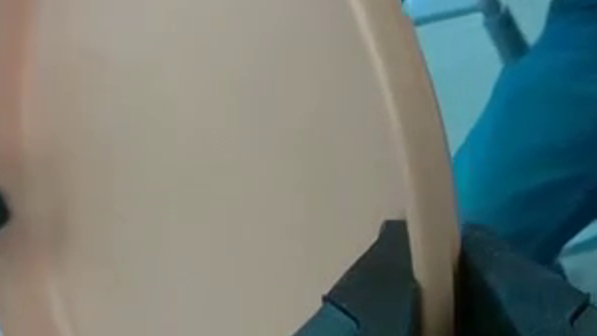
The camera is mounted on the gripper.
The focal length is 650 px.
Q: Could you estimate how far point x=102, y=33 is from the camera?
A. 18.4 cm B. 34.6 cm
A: A
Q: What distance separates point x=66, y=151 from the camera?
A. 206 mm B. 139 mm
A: A
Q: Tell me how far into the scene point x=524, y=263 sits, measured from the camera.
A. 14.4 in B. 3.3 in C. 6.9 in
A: B
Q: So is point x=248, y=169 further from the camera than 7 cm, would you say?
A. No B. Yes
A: B
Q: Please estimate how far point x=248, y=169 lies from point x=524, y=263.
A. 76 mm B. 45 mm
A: A
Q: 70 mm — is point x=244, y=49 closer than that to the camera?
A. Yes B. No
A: B
